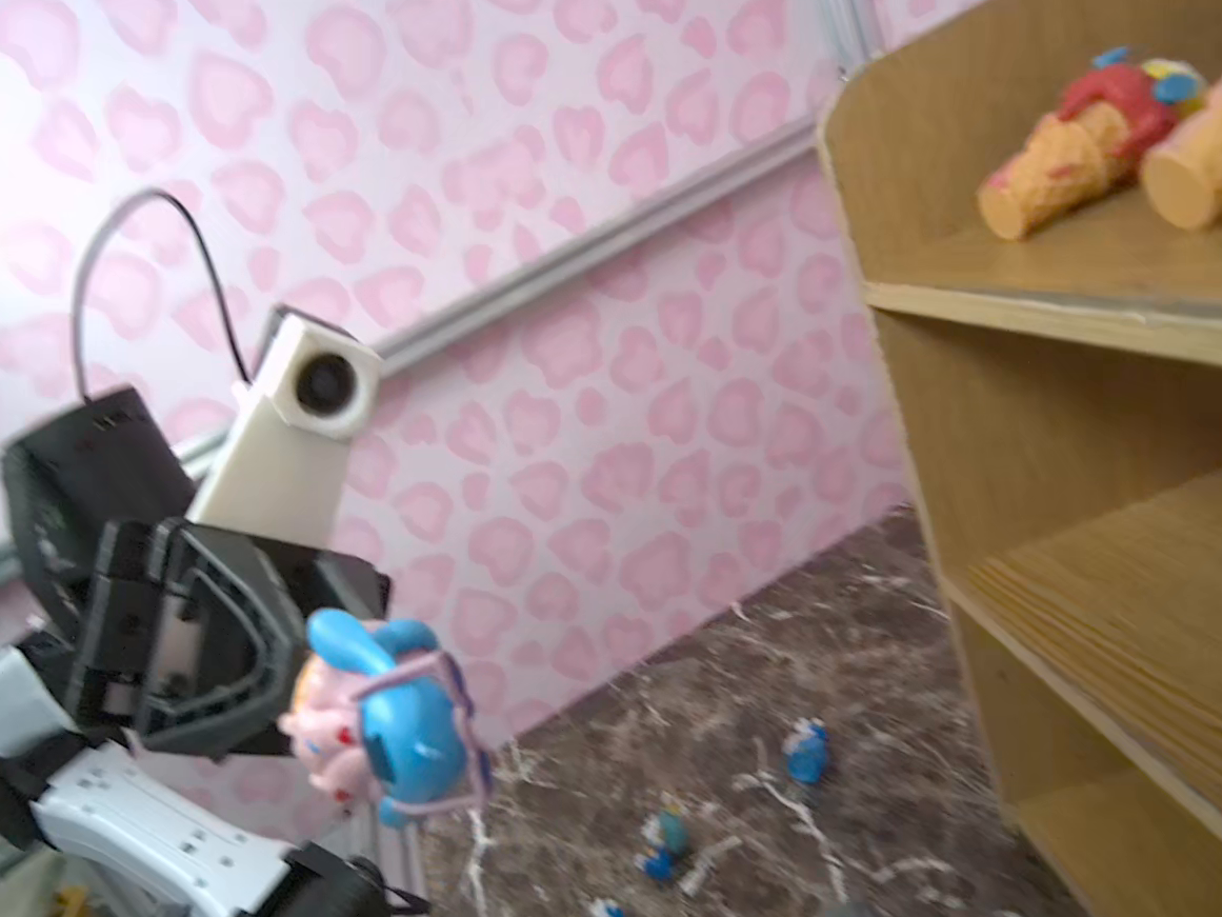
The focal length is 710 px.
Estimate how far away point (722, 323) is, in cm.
76.7
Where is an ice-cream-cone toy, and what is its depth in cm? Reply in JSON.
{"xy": [1127, 103], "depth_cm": 23.8}
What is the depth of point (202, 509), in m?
0.245
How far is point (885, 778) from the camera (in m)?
0.499
